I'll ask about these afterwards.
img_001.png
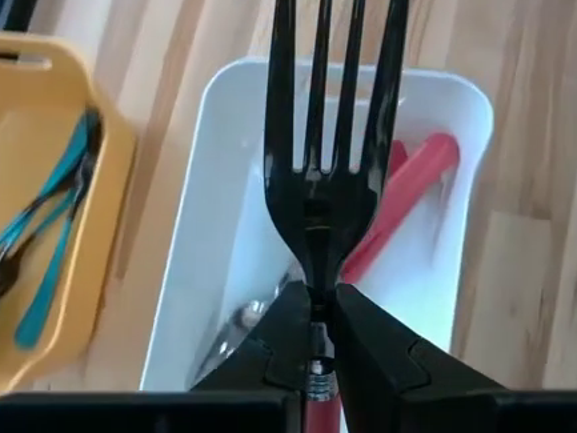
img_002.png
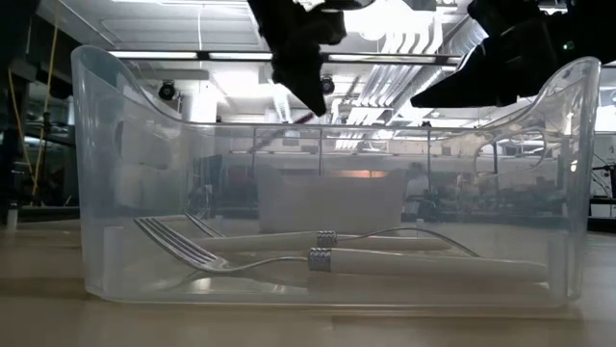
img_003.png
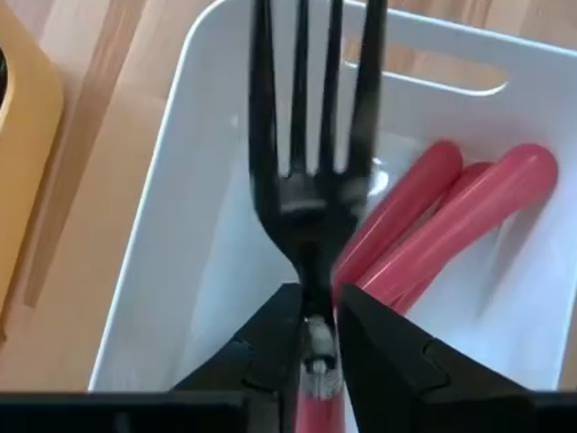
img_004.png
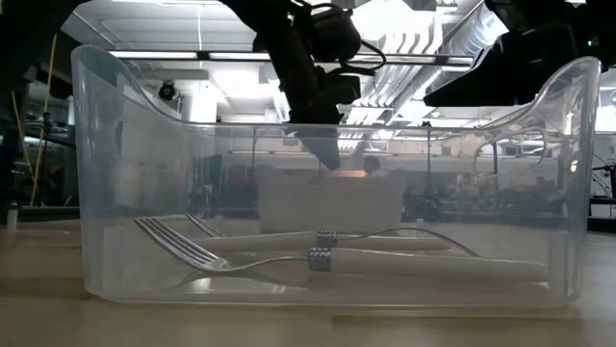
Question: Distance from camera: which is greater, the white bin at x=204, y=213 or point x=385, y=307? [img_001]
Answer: Point x=385, y=307

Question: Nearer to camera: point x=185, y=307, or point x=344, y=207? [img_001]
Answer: Point x=344, y=207

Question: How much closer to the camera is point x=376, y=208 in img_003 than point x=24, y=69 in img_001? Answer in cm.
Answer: 10 centimetres

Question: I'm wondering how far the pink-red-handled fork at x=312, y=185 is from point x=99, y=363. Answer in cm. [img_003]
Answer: 7 centimetres

